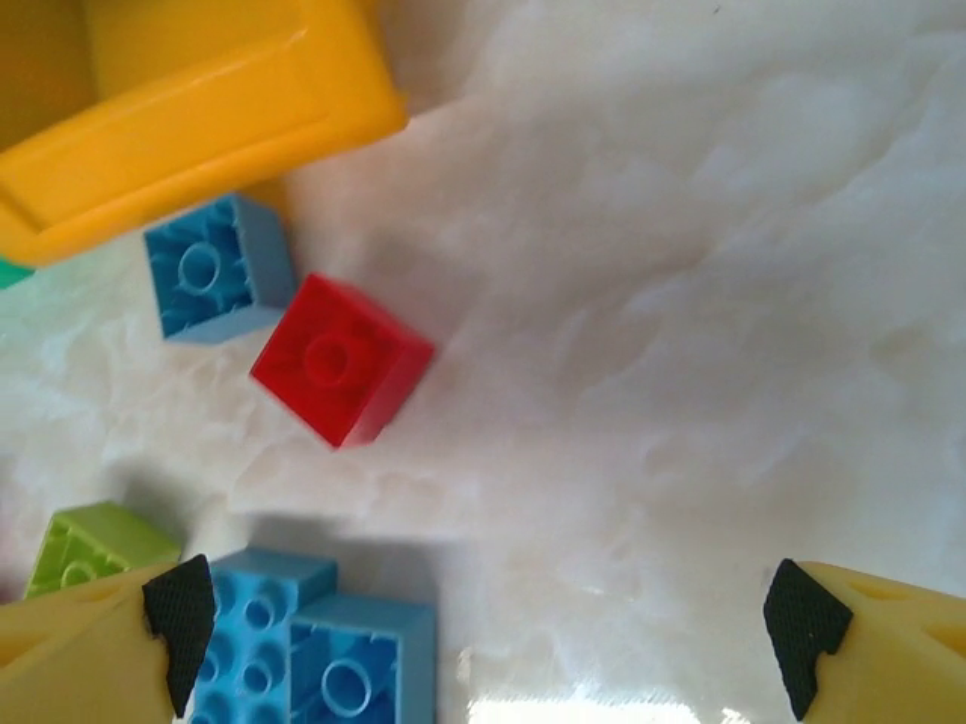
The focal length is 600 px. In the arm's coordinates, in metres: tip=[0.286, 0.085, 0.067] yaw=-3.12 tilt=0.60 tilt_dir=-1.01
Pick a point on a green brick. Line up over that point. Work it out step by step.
Green brick: at (92, 542)
Going straight down, the gripper lands at: (561, 521)
Offset right in the image ≈ -0.127 m
Offset up in the image ≈ -0.010 m
Image right, in the arm's axes = (cos(yaw), sin(yaw)) = (cos(-3.12), sin(-3.12)) = (-1.000, -0.022)
Image up, in the arm's axes = (-sin(yaw), cos(yaw)) = (0.022, -1.000)
Move = offset right * image right + offset up * image up = -0.127 * (-1.000, -0.022) + (-0.010) * (0.022, -1.000) = (0.127, 0.013) m
Goal = tip + move = (0.286, 0.085) + (0.127, 0.013) = (0.413, 0.098) m
Distance to move = sqrt(0.127^2 + 0.013^2) = 0.128 m
Already lined up (within 0.02 m)? 0.128 >= 0.02, so no
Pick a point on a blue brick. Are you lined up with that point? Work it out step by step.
Blue brick: at (219, 260)
Going straight down, the gripper lands at: (561, 521)
Offset right in the image ≈ -0.085 m
Offset up in the image ≈ 0.067 m
Image right, in the arm's axes = (cos(yaw), sin(yaw)) = (cos(-3.12), sin(-3.12)) = (-1.000, -0.022)
Image up, in the arm's axes = (-sin(yaw), cos(yaw)) = (0.022, -1.000)
Move = offset right * image right + offset up * image up = -0.085 * (-1.000, -0.022) + 0.067 * (0.022, -1.000) = (0.086, -0.065) m
Goal = tip + move = (0.286, 0.085) + (0.086, -0.065) = (0.372, 0.020) m
Distance to move = sqrt(0.086^2 + (-0.065)^2) = 0.108 m
Lined up (within 0.02 m)? 0.108 >= 0.02, so no
